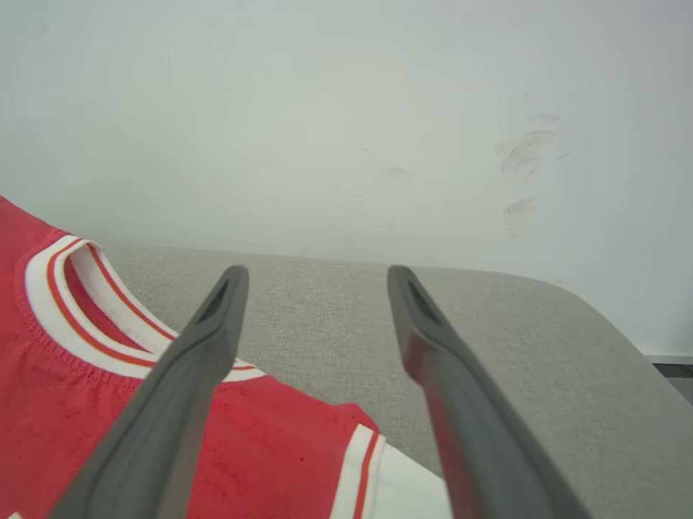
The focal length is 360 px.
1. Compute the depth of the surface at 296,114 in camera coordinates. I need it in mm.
Approximately 527 millimeters.
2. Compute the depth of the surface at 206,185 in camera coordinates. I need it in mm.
Approximately 574 millimeters.
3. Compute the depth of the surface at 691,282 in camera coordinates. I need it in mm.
Approximately 692 millimeters.
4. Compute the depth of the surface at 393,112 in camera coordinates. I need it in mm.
Approximately 533 millimeters.
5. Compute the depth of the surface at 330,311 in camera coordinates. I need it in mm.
Approximately 334 millimeters.
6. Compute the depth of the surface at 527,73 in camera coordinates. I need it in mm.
Approximately 515 millimeters.
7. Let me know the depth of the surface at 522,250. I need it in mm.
Approximately 647 millimeters.
